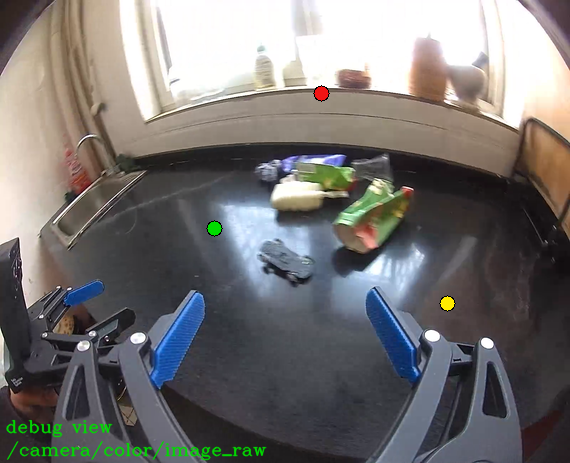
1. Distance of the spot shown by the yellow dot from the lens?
204 mm.
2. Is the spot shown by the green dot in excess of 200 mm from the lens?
Yes.
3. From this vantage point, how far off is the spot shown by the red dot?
397 mm.
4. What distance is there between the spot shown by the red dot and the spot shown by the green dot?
355 mm.
